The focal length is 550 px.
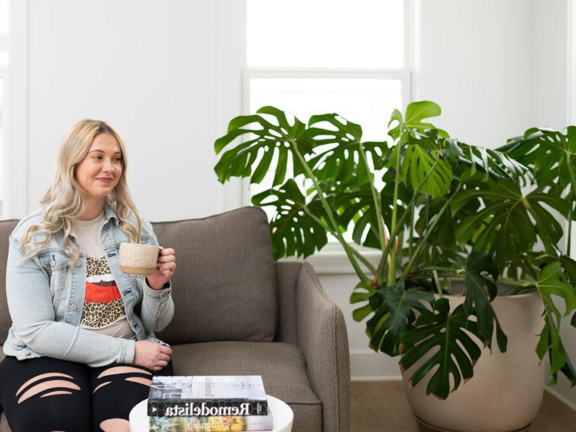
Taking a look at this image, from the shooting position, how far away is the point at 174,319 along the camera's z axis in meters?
2.03

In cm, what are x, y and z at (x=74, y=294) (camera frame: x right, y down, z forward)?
(-62, 23, 157)

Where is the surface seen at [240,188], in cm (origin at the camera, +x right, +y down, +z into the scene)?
(-23, -14, 268)

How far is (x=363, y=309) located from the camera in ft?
6.90

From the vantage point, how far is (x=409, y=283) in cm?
211

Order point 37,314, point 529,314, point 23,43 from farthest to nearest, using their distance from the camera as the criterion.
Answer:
point 23,43 → point 529,314 → point 37,314

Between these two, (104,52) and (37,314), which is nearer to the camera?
(37,314)

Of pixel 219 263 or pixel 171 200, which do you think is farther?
pixel 171 200

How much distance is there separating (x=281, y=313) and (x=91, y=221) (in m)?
0.84

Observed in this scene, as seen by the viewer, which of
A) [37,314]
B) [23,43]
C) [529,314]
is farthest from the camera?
[23,43]

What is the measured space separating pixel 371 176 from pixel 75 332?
1.20m

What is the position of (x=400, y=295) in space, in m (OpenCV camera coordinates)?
(0.35, 0.25, 1.71)

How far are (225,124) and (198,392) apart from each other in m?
1.74

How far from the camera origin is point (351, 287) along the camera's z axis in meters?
2.76

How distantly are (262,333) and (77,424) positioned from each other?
83 cm

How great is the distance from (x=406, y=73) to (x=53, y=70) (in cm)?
172

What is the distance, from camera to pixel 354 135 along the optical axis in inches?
80.3

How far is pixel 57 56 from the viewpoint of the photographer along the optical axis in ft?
8.38

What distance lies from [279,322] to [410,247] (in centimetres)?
60

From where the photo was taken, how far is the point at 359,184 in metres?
2.18

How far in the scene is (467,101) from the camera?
9.02 feet

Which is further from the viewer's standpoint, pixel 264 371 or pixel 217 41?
pixel 217 41

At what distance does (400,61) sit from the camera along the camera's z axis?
2.86 m
